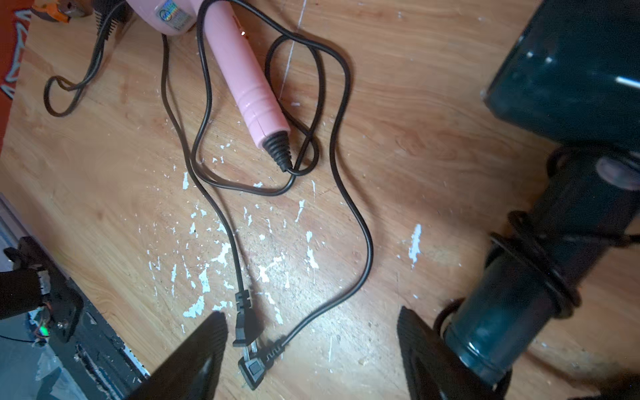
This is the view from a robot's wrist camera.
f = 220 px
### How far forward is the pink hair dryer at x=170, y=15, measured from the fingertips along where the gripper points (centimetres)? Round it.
That'd be 22 cm.

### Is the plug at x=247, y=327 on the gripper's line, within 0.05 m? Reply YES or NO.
NO.

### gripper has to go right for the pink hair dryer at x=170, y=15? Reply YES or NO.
NO.

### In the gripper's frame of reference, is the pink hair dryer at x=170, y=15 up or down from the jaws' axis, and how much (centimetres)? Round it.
Move 14 cm up.

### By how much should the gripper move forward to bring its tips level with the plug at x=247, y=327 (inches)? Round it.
3 in forward.

